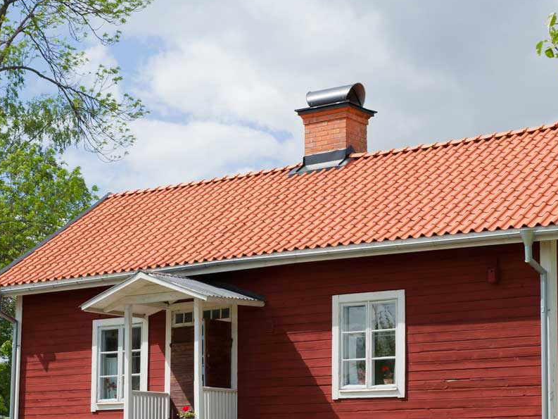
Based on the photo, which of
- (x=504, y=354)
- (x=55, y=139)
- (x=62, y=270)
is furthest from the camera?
(x=55, y=139)

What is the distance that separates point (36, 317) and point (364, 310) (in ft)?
23.1

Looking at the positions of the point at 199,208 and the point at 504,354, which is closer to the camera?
the point at 504,354

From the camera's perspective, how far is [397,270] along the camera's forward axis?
19596mm

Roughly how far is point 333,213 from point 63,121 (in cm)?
1592

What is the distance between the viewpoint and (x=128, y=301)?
21.5 m

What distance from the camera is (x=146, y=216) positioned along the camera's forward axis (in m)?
25.4

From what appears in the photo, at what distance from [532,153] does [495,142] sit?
1.18 m

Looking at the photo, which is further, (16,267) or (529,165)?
(16,267)

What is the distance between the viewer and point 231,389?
21153 millimetres

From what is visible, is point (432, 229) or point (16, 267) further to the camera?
point (16, 267)

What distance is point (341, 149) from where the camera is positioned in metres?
23.9

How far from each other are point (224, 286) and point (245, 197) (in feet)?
10.2

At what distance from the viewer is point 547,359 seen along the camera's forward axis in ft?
59.3

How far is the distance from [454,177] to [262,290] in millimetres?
3542

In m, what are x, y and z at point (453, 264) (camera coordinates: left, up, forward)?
(-2.51, -0.79, 19.09)

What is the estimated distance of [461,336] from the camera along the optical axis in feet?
61.9

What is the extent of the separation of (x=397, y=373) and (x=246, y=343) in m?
2.87

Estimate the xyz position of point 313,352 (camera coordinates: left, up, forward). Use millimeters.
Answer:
(-526, -2190, 20352)

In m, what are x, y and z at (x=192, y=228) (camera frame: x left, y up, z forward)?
(1.55, -0.34, 23.44)

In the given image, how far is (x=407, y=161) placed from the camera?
22.5 meters

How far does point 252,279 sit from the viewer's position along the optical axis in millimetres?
21329

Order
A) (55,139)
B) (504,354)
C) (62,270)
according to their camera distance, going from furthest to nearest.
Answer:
(55,139) → (62,270) → (504,354)
